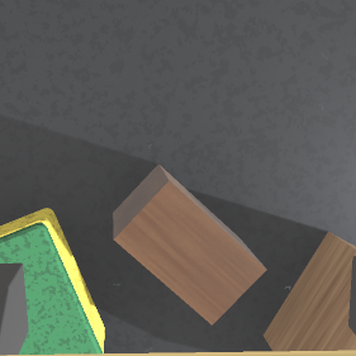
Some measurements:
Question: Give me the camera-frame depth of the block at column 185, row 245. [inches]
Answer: Approximately 6.7 inches

